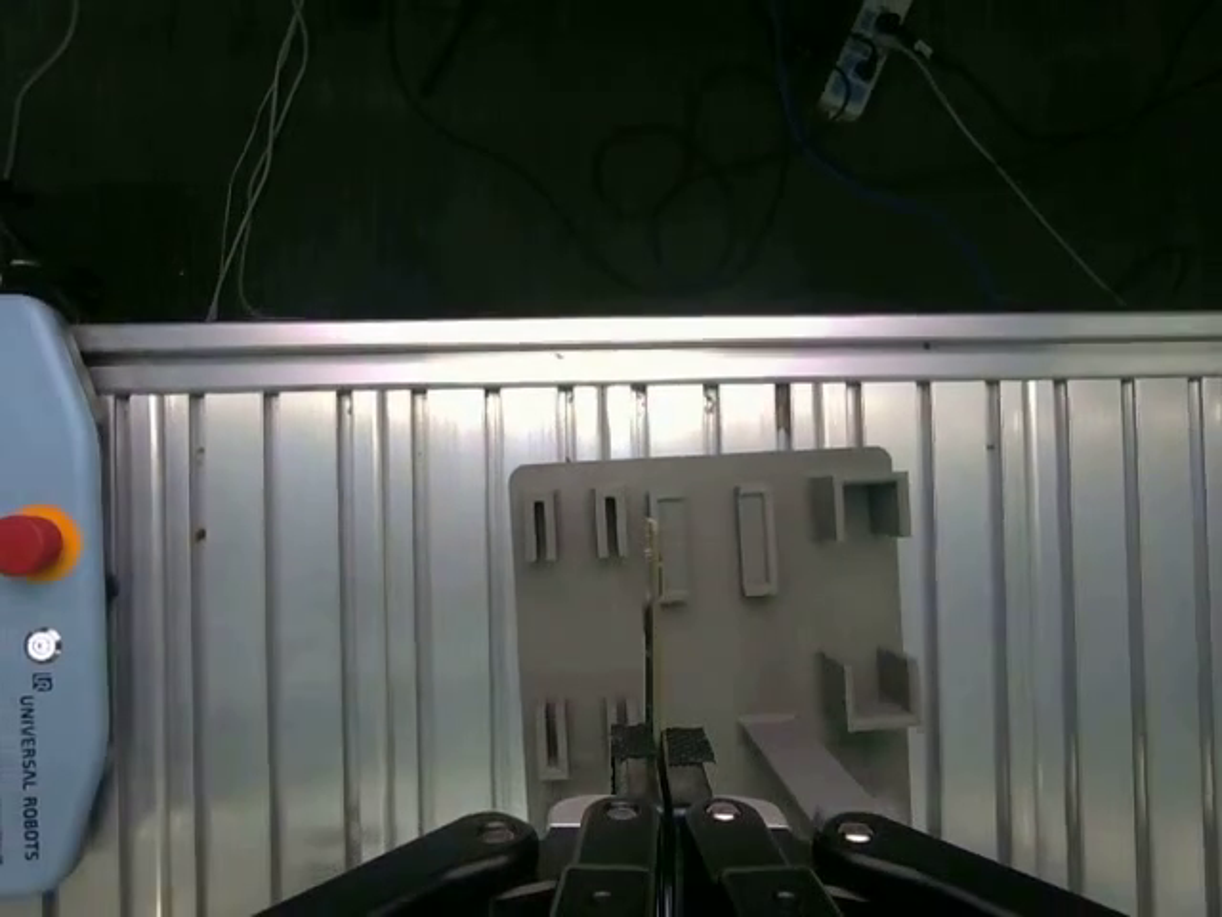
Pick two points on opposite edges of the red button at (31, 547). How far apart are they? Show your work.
Real span ~ 2.8 cm
Edge pixels: (31, 516), (31, 575)
Apparent span = 575 - 516 = 59 px
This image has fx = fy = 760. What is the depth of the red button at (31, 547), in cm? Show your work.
Distance from the camera = focal length * real span / apparent span = 760 * 2.8 / 59 = 36.1 cm
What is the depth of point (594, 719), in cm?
40.1
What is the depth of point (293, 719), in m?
0.40
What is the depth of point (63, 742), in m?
0.36
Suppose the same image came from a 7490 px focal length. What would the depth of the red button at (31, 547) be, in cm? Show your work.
Distance from the camera = focal length * real span / apparent span = 7490 * 2.8 / 59 = 355.5 cm
